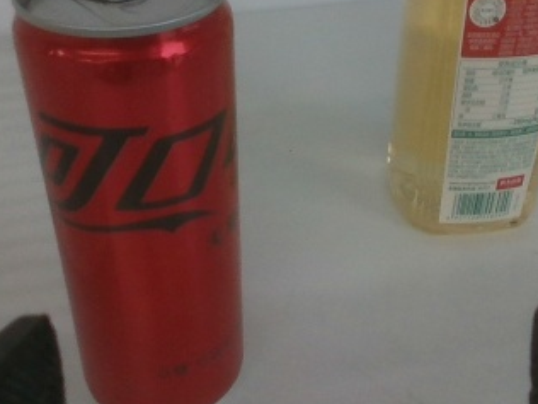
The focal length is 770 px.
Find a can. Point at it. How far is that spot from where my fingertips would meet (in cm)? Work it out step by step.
Where the fingertips would meet: pixel (308, 354), depth ~ 11.9 cm
Can: pixel (123, 9), depth ~ 18.4 cm
Ahead = object depth - fingertip depth = 18.4 - 11.9 = 6.5 cm
Right of the fingertips ~ -4.2 cm
Down from the fingertips ~ -6.7 cm
Straight-line distance = sqrt(ahead**2 + right**2 + down**2) = sqrt(6.5**2 + (-4.2)**2 + (-6.7)**2) = 10.2 cm
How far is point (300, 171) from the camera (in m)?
0.387
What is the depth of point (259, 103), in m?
0.446
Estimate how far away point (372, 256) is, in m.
0.333
